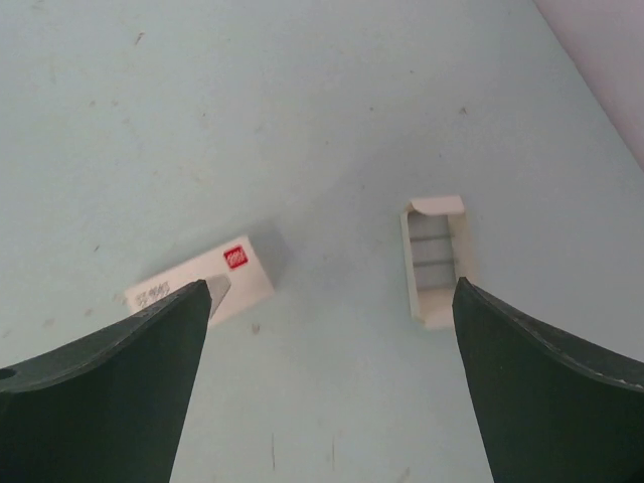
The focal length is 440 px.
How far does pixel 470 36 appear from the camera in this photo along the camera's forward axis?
246 millimetres

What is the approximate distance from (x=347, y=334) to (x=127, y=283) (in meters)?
0.10

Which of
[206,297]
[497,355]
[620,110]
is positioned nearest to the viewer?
[497,355]

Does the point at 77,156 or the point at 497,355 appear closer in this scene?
the point at 497,355

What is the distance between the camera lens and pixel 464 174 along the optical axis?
23.7 cm

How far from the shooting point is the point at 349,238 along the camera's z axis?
0.712 feet

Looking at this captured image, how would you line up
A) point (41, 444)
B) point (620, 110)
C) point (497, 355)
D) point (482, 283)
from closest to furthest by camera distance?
point (41, 444)
point (497, 355)
point (482, 283)
point (620, 110)

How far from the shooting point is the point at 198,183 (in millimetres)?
202

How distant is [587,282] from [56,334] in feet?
0.91

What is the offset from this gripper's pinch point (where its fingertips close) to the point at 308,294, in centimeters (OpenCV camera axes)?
(-0.9, 0.8, 6.0)

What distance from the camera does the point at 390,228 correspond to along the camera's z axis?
22.3 centimetres

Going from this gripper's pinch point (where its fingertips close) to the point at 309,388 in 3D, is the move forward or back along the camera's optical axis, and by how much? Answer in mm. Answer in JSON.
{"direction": "forward", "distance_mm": 56}

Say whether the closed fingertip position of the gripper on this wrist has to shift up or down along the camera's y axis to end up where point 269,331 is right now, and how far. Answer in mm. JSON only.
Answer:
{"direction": "down", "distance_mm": 25}

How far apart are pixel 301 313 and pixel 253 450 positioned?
0.07 m

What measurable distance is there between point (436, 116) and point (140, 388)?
200 mm

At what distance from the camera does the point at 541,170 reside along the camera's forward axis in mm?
250

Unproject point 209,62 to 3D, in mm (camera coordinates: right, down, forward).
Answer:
(-53, -85, 208)

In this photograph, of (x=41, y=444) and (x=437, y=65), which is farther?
(x=437, y=65)

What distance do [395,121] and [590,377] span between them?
18.1cm

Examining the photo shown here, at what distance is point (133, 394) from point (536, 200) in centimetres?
23.2

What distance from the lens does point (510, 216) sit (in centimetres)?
24.2

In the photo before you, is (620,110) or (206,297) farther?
(620,110)

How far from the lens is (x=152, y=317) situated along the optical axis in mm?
108

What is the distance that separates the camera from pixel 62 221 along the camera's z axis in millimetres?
186

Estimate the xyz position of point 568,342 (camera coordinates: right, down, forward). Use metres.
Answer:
(0.053, 0.022, 0.091)

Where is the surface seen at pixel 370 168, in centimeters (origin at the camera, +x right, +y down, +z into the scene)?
(2.5, -3.8, 22.3)

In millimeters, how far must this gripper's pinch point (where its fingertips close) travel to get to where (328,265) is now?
64
